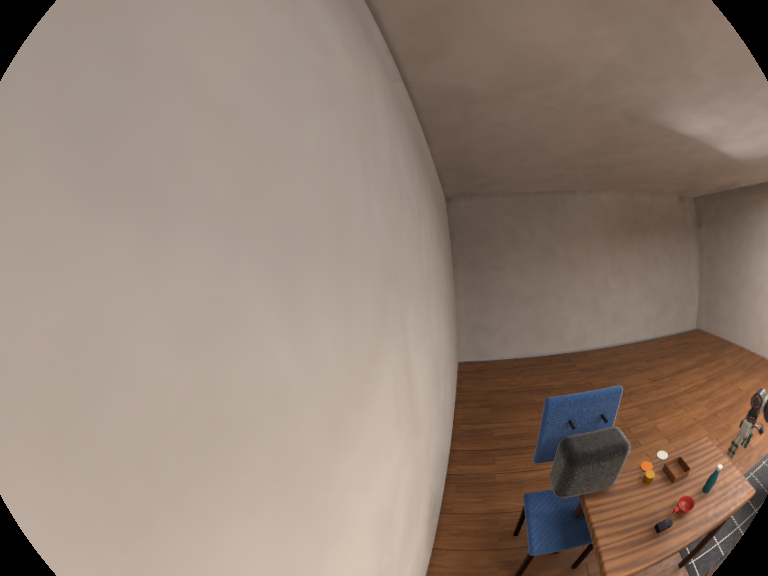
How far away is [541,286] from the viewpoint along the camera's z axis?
413.9cm

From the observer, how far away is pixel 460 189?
3.826 metres

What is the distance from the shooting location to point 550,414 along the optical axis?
3.319 feet

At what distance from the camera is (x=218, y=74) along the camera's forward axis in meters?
0.135

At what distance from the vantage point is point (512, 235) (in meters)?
4.190

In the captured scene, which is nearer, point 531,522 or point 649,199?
point 531,522

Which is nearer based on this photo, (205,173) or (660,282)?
(205,173)

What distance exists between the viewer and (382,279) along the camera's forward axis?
0.529 meters

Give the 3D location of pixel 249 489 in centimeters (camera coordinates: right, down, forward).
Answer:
(-10.8, 16.2, 14.8)

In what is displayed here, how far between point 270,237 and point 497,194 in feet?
15.626

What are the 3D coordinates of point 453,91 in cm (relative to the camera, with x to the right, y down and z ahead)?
(43.0, -121.5, 127.0)

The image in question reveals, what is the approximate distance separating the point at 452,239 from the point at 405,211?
3.921m

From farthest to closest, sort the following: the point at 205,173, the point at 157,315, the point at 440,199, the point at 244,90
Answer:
the point at 440,199 → the point at 244,90 → the point at 205,173 → the point at 157,315

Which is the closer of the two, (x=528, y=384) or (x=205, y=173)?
(x=205, y=173)

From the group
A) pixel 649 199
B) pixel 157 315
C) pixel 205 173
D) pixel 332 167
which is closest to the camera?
pixel 157 315

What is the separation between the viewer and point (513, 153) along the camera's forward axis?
7.498 feet

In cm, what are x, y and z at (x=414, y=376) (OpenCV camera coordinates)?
(9.3, 27.0, 76.7)

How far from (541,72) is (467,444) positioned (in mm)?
3217

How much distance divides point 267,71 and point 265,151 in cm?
10.3

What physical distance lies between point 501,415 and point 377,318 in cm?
307.9

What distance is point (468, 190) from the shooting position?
3.905 meters

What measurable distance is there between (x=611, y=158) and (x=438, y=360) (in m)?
3.122

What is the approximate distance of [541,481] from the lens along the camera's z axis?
1.559 m
